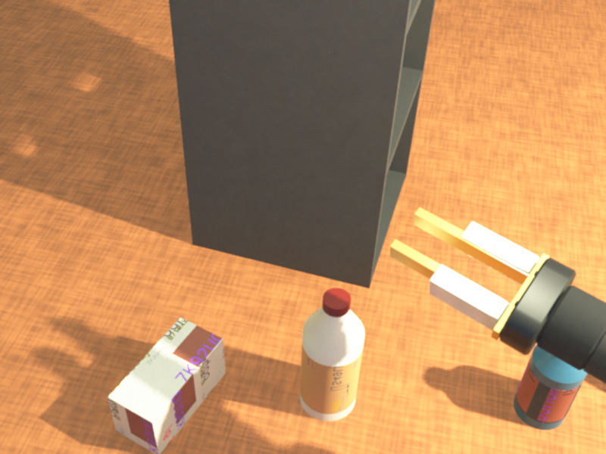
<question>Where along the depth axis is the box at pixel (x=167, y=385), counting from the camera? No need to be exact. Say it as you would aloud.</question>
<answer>thirty-three inches</answer>
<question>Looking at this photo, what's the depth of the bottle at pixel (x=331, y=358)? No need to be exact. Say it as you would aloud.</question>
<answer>thirty-two inches</answer>
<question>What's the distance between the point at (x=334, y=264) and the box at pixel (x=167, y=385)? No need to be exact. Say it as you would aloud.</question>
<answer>twelve inches</answer>
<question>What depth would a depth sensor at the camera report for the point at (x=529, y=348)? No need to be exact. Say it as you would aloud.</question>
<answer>twenty-five inches</answer>
